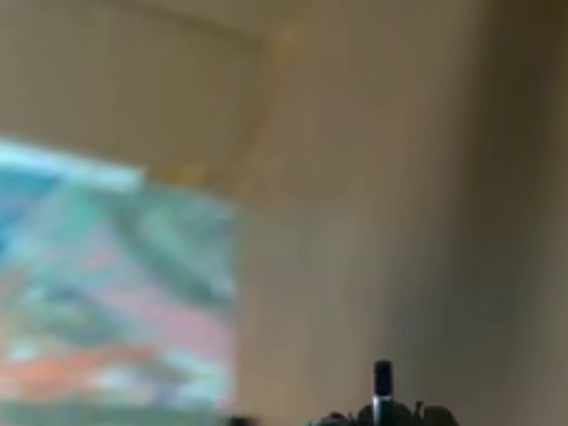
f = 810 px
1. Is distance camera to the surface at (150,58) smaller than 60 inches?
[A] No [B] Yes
[B] Yes
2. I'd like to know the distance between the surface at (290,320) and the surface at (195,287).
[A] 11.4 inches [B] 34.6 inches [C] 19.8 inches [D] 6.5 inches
[C] 19.8 inches
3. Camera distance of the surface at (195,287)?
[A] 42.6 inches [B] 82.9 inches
[A] 42.6 inches
